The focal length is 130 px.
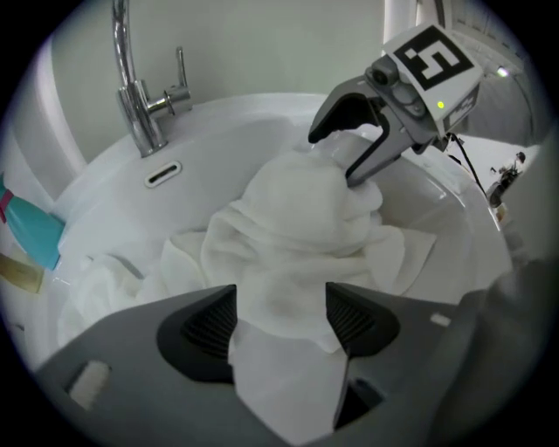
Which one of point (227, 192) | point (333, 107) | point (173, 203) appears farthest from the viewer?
point (227, 192)

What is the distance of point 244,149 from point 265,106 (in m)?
0.14

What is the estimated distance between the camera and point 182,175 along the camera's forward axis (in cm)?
13.9

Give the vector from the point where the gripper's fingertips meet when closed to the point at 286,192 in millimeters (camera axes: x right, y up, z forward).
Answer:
(-3, 87, 42)

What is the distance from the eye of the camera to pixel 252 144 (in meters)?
0.19

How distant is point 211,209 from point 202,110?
18.2 centimetres

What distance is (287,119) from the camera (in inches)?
8.60

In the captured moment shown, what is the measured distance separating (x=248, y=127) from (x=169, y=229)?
0.644ft

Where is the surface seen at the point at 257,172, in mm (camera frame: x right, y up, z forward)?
(-39, 77, 198)

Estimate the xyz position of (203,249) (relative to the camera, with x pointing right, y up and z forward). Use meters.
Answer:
(-0.098, -0.036, 0.147)

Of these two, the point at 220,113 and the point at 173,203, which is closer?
the point at 173,203

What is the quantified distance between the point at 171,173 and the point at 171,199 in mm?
33

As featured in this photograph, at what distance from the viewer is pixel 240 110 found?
20.0 cm

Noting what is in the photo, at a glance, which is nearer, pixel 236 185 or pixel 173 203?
pixel 173 203

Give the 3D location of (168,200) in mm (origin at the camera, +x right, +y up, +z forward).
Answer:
(-145, 26, 134)

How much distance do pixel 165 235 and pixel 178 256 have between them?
0.04m

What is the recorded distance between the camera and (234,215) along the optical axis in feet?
0.53

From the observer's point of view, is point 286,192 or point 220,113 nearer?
point 286,192

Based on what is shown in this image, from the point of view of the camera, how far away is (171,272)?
0.414 feet

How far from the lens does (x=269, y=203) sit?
0.15m

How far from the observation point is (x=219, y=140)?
0.528 ft

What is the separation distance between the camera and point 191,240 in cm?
15.3

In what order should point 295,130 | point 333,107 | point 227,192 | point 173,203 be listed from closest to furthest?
point 333,107, point 173,203, point 227,192, point 295,130

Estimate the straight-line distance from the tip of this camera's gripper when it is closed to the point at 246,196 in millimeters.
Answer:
122

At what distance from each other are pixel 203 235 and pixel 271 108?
27.2 centimetres

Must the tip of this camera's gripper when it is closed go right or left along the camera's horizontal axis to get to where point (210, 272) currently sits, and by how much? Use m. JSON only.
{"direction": "left", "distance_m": 0.094}
